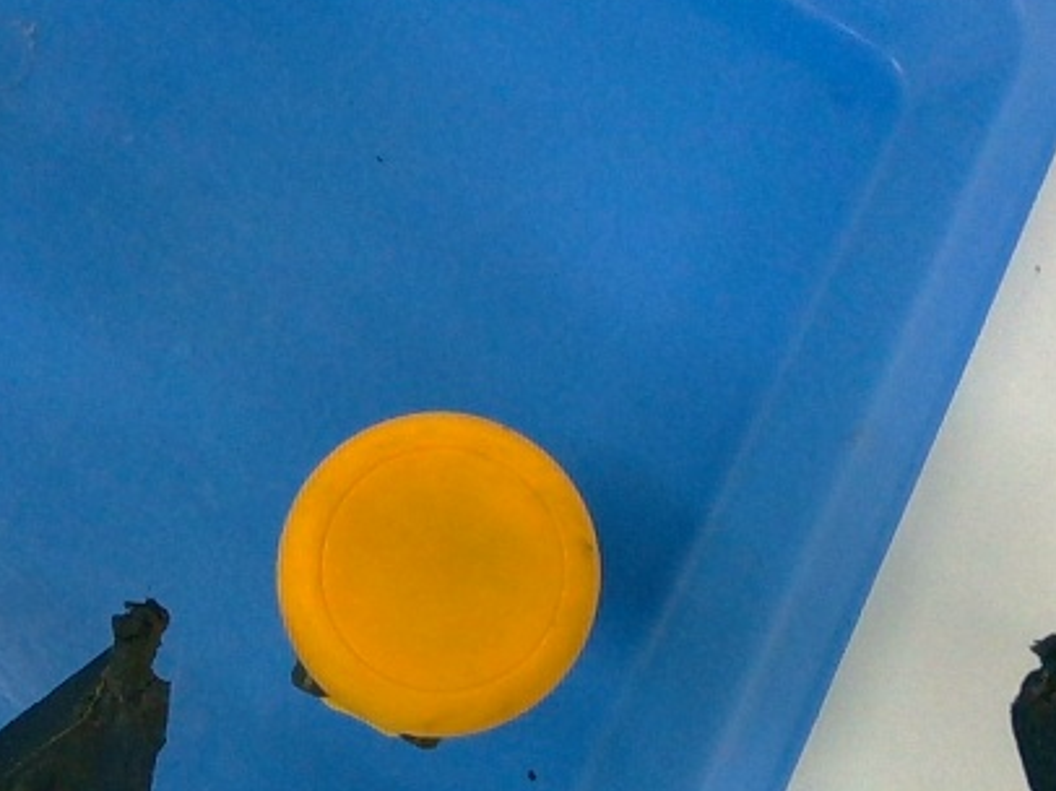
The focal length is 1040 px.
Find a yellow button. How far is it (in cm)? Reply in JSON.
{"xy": [438, 571], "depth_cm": 12.0}
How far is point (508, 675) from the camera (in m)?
0.118
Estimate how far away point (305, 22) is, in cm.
21.5
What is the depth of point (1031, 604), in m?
0.212
